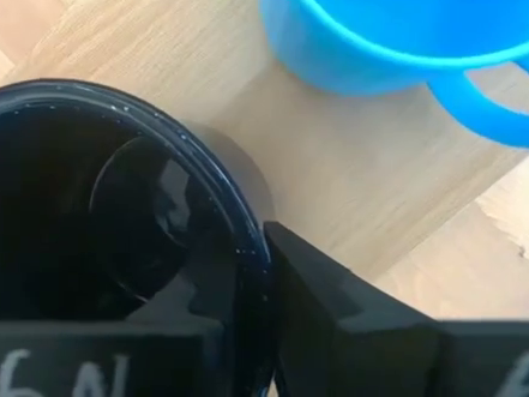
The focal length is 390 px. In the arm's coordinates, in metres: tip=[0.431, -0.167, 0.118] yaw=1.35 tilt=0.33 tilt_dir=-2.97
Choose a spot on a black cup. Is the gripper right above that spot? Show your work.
Black cup: at (68, 229)
Going straight down, the gripper lands at: (248, 244)
Error right in the picture ≈ -0.070 m
Error up in the picture ≈ -0.003 m
Picture right, in the arm's axes = (cos(yaw), sin(yaw)) = (cos(1.35), sin(1.35)) = (0.219, 0.976)
Picture up, in the arm's axes = (-sin(yaw), cos(yaw)) = (-0.976, 0.219)
Move = error right * picture right + error up * picture up = -0.070 * (0.219, 0.976) + (-0.003) * (-0.976, 0.219) = (-0.012, -0.069) m
Goal = tip + move = (0.431, -0.167) + (-0.012, -0.069) = (0.419, -0.236) m
Distance to move = sqrt((-0.012)^2 + (-0.069)^2) = 0.070 m
Lined up (within 0.02 m)? 0.070 >= 0.02, so no
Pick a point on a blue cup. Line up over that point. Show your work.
Blue cup: at (404, 25)
Going straight down, the gripper lands at: (248, 244)
Error right in the picture ≈ 0.066 m
Error up in the picture ≈ 0.082 m
Picture right, in the arm's axes = (cos(yaw), sin(yaw)) = (cos(1.35), sin(1.35)) = (0.219, 0.976)
Picture up, in the arm's axes = (-sin(yaw), cos(yaw)) = (-0.976, 0.219)
Move = error right * picture right + error up * picture up = 0.066 * (0.219, 0.976) + 0.082 * (-0.976, 0.219) = (-0.066, 0.082) m
Goal = tip + move = (0.431, -0.167) + (-0.066, 0.082) = (0.365, -0.085) m
Distance to move = sqrt((-0.066)^2 + 0.082^2) = 0.105 m
Lined up before the move (within 0.02 m)? 0.105 >= 0.02, so no
